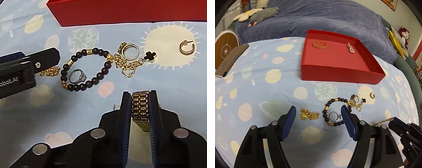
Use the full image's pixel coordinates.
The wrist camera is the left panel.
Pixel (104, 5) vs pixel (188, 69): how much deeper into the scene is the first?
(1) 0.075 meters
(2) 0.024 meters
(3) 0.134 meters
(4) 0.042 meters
4
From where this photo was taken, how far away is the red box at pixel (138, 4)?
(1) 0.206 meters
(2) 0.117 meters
1
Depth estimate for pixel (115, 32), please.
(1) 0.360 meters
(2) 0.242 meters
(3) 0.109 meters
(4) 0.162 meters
2
